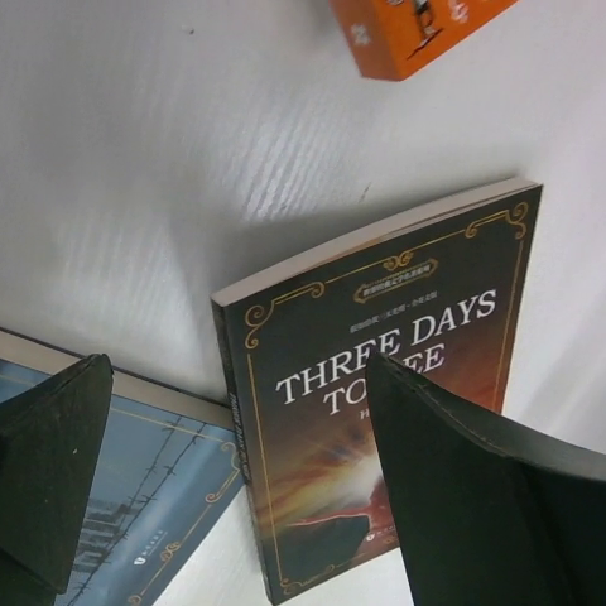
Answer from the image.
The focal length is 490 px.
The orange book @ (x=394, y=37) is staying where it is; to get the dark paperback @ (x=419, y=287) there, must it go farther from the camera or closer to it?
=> Closer
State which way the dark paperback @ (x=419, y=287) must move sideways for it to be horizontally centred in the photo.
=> Left
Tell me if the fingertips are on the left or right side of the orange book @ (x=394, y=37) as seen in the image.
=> Left
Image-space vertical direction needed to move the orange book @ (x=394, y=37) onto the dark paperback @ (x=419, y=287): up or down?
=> Down
